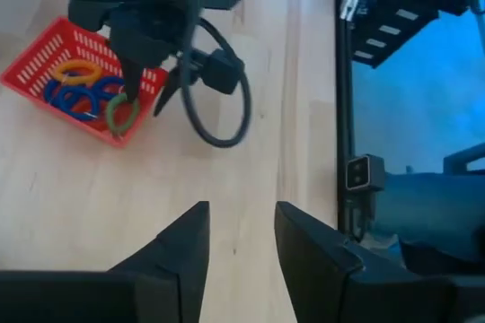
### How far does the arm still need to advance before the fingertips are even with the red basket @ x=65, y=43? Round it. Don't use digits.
thirty centimetres

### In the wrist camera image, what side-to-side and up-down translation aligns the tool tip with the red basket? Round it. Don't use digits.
twenty centimetres to the left, then eight centimetres up

